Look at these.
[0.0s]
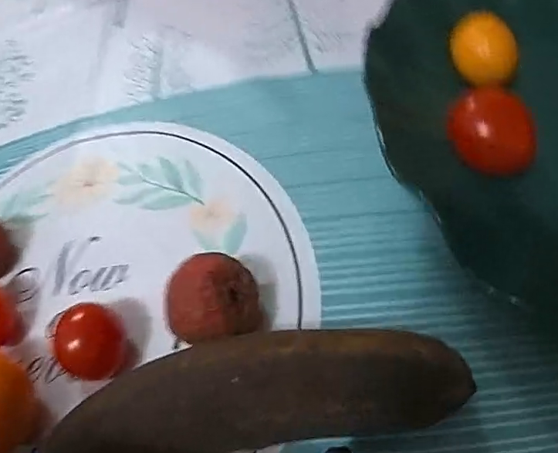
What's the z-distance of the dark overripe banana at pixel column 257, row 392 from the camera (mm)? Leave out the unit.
116
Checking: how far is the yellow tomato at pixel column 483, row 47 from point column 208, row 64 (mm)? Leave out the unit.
138
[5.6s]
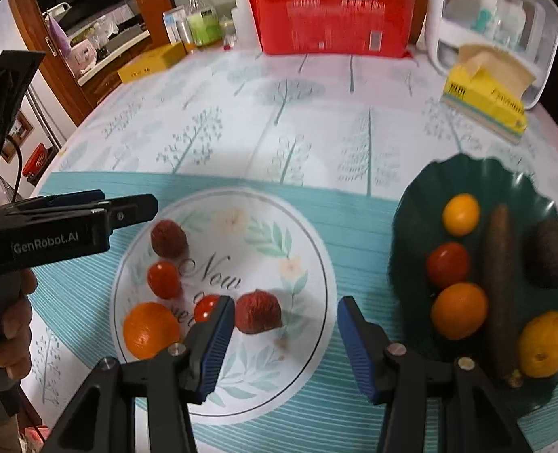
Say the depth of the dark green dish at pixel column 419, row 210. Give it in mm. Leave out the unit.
171
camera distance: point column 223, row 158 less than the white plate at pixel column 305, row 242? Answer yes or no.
No
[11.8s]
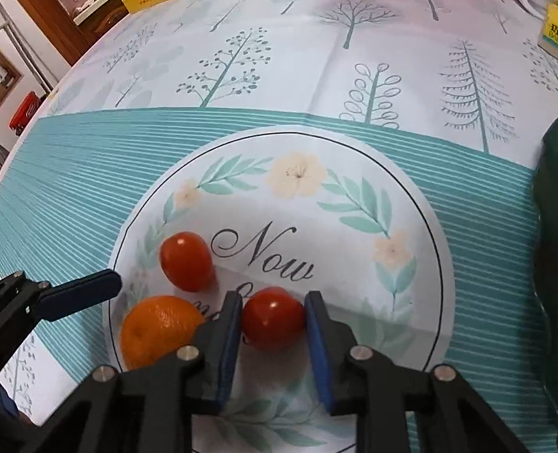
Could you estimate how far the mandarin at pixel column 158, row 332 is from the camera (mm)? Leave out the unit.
103
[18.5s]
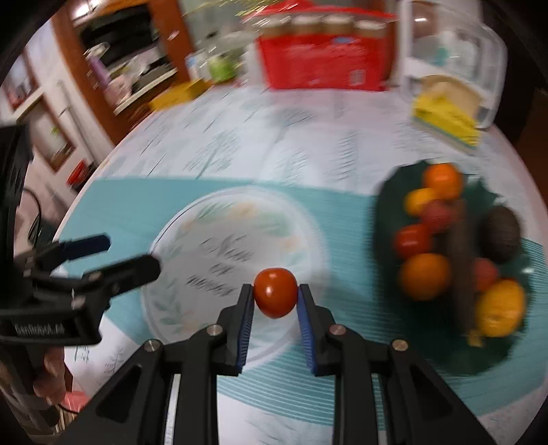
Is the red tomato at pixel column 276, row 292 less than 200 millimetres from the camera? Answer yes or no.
Yes
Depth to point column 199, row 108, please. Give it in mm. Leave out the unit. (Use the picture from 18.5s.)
447
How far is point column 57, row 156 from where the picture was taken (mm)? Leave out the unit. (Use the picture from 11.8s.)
250
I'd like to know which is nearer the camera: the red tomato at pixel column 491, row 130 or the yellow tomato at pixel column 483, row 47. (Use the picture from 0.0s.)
red tomato
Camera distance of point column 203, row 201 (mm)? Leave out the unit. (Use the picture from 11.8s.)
167
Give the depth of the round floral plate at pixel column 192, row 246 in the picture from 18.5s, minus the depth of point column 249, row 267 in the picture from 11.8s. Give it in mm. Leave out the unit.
75
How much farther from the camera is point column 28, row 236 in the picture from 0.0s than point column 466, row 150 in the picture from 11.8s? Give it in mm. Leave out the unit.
58
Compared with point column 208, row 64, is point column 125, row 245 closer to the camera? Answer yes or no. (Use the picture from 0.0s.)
Yes
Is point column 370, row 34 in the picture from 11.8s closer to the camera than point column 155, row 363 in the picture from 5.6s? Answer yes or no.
No
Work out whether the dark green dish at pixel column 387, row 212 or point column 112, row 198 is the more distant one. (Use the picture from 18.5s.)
point column 112, row 198
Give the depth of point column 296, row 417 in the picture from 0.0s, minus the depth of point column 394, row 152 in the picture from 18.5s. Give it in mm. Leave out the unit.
-132
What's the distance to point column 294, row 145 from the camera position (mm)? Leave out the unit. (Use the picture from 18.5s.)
283
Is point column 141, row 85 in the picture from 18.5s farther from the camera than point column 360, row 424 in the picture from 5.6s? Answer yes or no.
Yes
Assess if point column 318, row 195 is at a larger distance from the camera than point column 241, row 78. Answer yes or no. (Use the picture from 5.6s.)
No
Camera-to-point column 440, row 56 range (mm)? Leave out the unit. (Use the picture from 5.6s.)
294
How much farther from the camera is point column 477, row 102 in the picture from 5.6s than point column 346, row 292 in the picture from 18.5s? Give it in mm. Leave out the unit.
56
